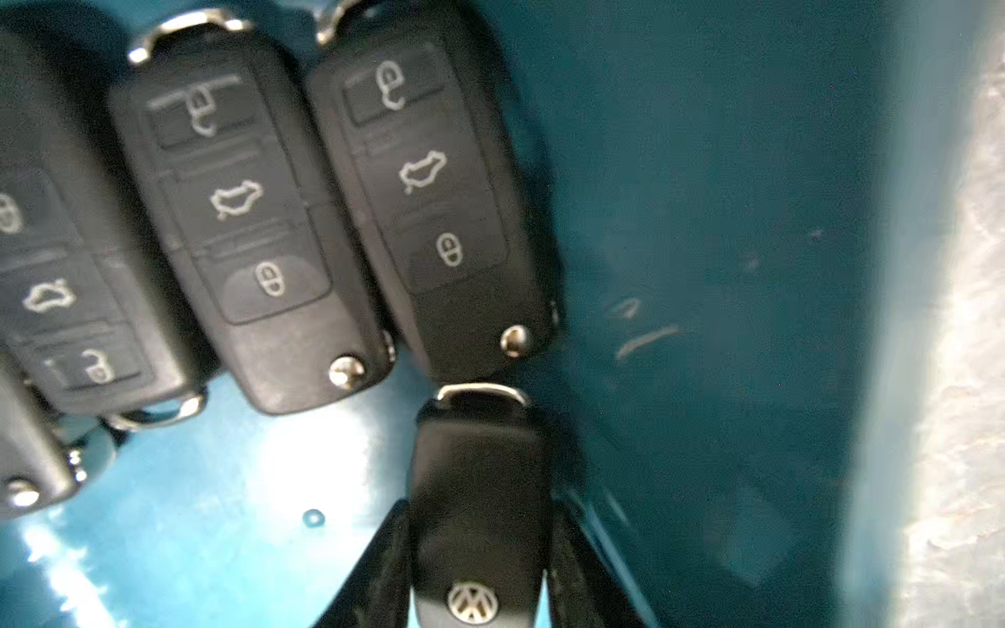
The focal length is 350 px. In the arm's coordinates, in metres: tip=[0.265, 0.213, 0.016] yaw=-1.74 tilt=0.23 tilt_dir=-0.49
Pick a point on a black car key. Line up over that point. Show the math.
Black car key: pixel (478, 490)
Where the gripper would land: (485, 515)
Offset right in the image ~ -0.003 m
Offset up in the image ~ 0.017 m
Image right, in the arm's axes = (cos(yaw), sin(yaw)) = (cos(-1.74), sin(-1.74)) = (-0.168, -0.986)
Image up, in the arm's axes = (-sin(yaw), cos(yaw)) = (0.986, -0.168)
Move = offset right * image right + offset up * image up = -0.003 * (-0.168, -0.986) + 0.017 * (0.986, -0.168) = (0.017, 0.000) m
New position = tip + move = (0.265, 0.213) + (0.017, 0.000) = (0.282, 0.213) m
Length of the move = sqrt(0.017**2 + 0.000**2) = 0.017 m
Lined up before the move (within 0.02 m)? 0.017 < 0.02, so yes
